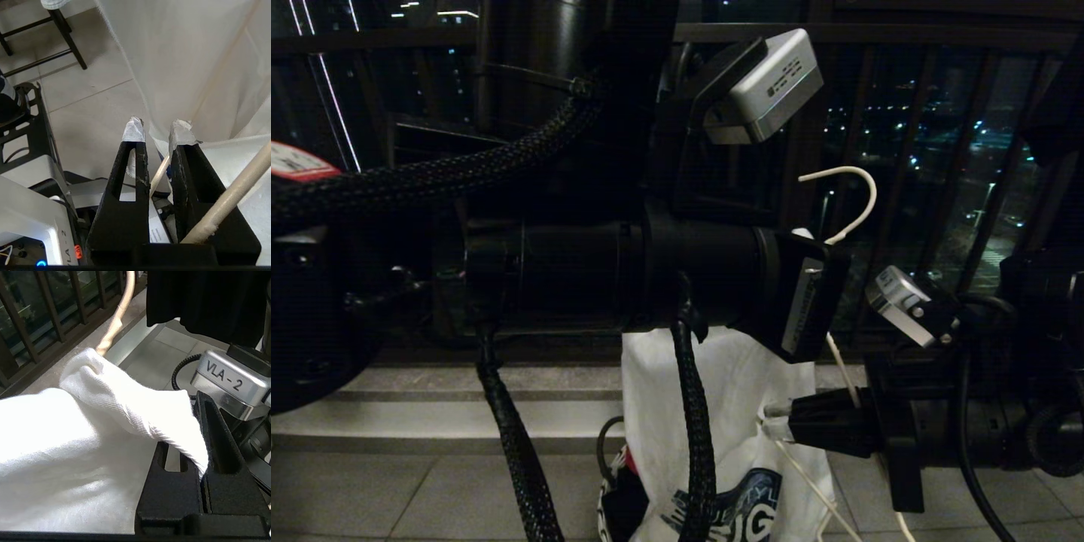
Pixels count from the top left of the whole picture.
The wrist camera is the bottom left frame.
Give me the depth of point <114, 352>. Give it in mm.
1165 mm

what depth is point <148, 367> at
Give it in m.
1.312 m

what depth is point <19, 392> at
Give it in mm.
885 mm

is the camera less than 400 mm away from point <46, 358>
no

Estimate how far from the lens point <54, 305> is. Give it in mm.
860 mm

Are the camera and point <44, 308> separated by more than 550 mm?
yes

